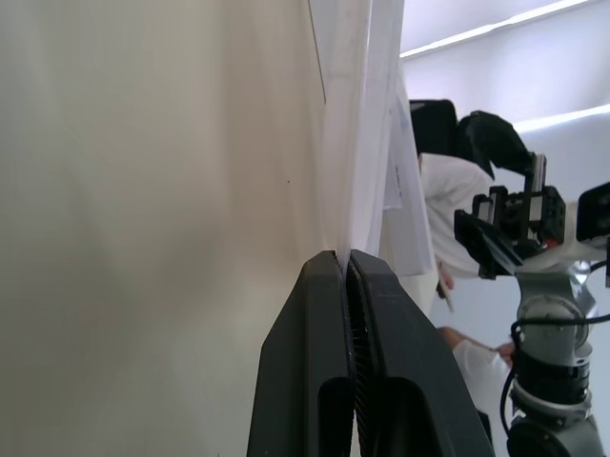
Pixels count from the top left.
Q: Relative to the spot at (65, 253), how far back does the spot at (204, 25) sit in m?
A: 0.059 metres.
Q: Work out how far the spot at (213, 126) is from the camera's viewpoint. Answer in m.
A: 0.130 metres.
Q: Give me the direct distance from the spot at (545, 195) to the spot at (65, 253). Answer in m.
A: 0.292 metres.
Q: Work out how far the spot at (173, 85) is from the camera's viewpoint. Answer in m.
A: 0.114 metres.
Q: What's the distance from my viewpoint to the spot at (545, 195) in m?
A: 0.264 metres.
